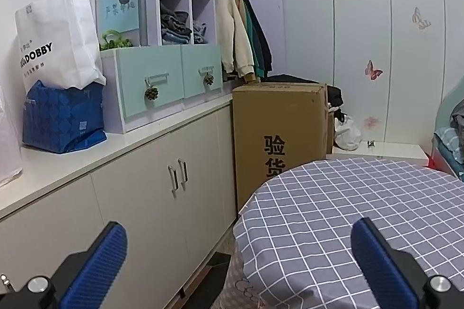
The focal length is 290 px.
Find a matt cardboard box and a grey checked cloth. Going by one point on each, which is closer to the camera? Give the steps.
Matt cardboard box: at (278, 120), depth ~ 137.2 cm
Grey checked cloth: at (299, 307), depth ~ 36.2 cm
Depths: 36.2 < 137.2
Closer to the camera: grey checked cloth
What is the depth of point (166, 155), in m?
1.003
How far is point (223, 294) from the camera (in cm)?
62.1
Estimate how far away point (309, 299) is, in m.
0.352
